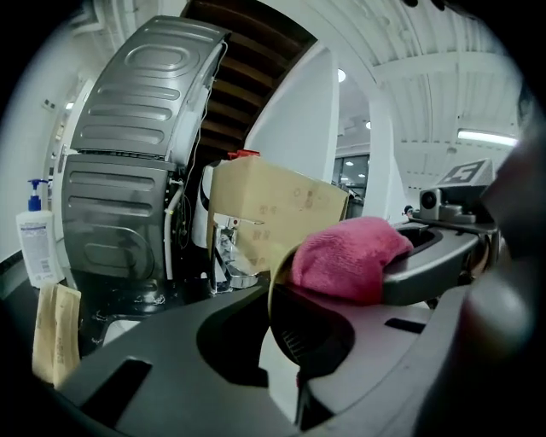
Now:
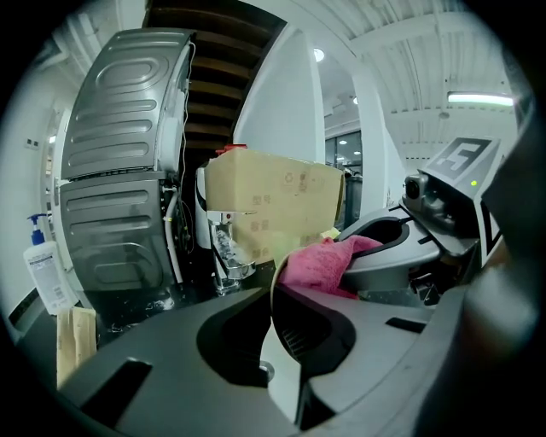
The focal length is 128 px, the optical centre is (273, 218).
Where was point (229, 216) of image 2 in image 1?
[235, 222]
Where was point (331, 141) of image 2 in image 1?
[338, 161]
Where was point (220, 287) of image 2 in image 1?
[214, 290]
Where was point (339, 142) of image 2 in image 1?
[346, 163]
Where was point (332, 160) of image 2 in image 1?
[336, 179]
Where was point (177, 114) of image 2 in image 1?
[197, 110]
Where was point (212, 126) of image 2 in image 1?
[227, 127]
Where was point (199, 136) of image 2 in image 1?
[212, 134]
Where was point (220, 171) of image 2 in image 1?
[232, 175]
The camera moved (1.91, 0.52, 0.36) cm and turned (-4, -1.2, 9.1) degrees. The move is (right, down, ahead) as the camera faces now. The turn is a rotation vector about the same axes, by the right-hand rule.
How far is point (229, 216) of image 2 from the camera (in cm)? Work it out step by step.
In image 1: (235, 222)
Lens distortion: small
Corrected for the turn = (235, 222) rotated by (4, 1.2, -9.1) degrees = (238, 219)
Parallax in x = 238 - 229 = 9 px, too small to triangulate
Estimated depth: about 24.5 cm
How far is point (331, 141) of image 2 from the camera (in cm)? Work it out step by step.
In image 1: (338, 161)
Lens distortion: too large to triangulate
Estimated depth: about 430.4 cm
